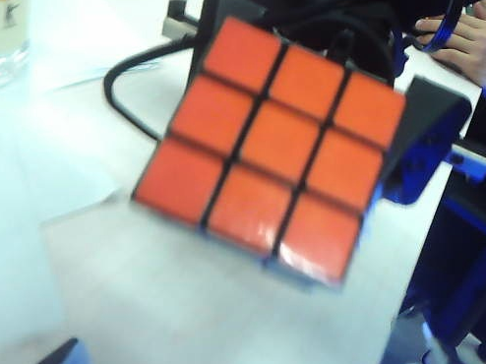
* **the bottle target offset from the gripper tips:** Left: 14.9 centimeters / up: 3.8 centimeters / forward: 18.1 centimeters.
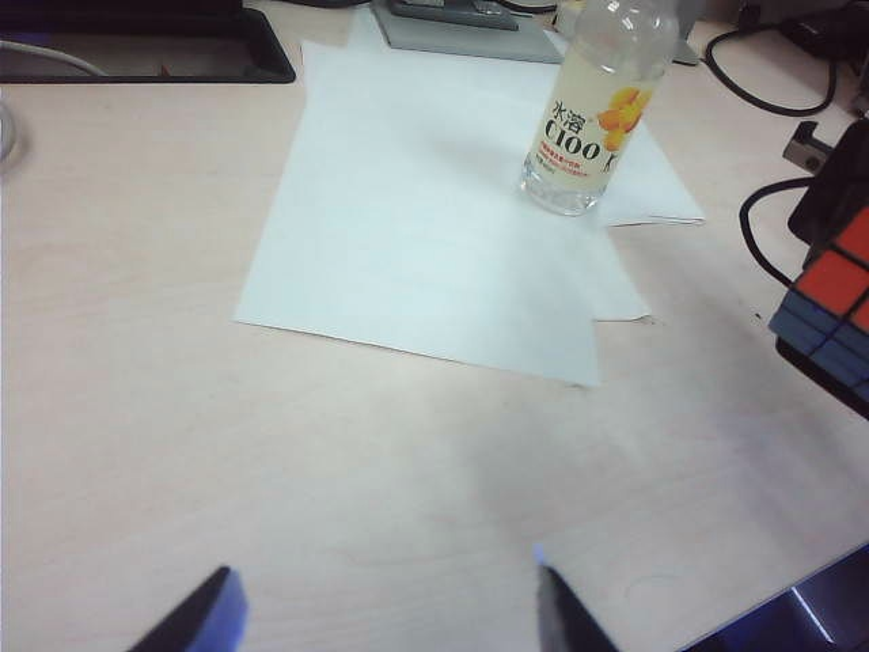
* **the bottle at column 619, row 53 target offset from the gripper tips:** Right: 11.1 centimeters / up: 4.3 centimeters / forward: 34.4 centimeters.
